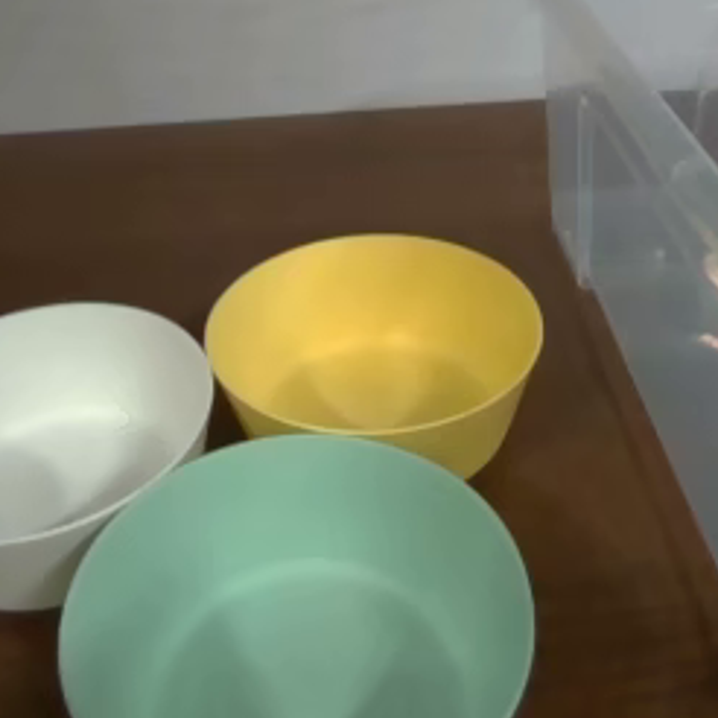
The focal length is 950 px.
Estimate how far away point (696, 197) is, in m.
0.231
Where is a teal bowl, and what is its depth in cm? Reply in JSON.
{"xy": [296, 634], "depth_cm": 28.0}
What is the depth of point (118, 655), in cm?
25.4
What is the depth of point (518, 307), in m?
0.349
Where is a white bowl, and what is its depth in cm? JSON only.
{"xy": [42, 415], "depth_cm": 36.6}
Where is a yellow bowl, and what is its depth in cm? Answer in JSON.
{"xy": [377, 331], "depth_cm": 39.8}
